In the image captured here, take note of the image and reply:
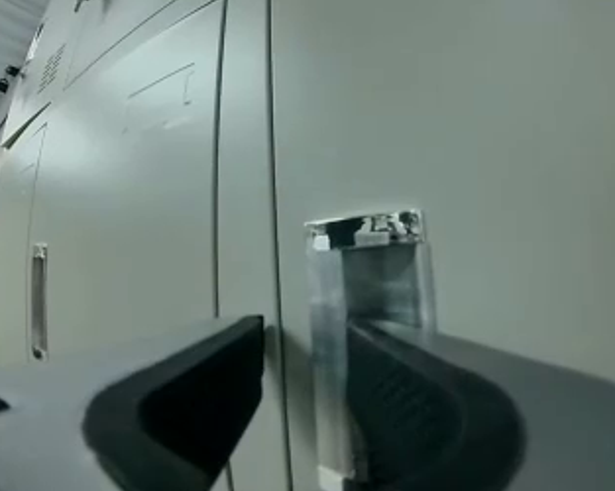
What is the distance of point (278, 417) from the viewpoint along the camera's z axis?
11.4 cm

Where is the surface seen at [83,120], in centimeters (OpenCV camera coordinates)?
(-19.9, -10.1, 20.7)

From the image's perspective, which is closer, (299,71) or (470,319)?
(470,319)

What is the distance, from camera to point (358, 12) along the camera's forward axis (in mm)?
100

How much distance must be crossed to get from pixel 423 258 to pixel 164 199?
128 millimetres

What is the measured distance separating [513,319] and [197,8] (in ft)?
0.755

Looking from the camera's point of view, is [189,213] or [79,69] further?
[79,69]

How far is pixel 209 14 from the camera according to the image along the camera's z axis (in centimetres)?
14.1

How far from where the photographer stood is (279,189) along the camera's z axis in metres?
0.115

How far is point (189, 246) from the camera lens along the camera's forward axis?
13.7 centimetres

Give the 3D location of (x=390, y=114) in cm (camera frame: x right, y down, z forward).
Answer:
(3.0, -4.5, 9.6)

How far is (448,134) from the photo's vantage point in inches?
3.43

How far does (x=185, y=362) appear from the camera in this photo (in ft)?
0.237

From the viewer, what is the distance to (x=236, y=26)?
0.425ft

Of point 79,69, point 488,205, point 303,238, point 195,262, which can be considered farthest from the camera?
point 79,69

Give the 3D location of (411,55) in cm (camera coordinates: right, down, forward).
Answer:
(3.9, -6.8, 9.1)

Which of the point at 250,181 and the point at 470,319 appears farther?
the point at 250,181

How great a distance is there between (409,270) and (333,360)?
47mm

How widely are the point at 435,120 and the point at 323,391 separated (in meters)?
0.109

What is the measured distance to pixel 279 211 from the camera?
115mm

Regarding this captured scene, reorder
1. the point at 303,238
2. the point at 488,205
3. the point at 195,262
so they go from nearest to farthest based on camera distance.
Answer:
the point at 488,205, the point at 303,238, the point at 195,262

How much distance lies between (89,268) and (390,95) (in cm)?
21.3

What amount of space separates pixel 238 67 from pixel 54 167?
0.239 metres
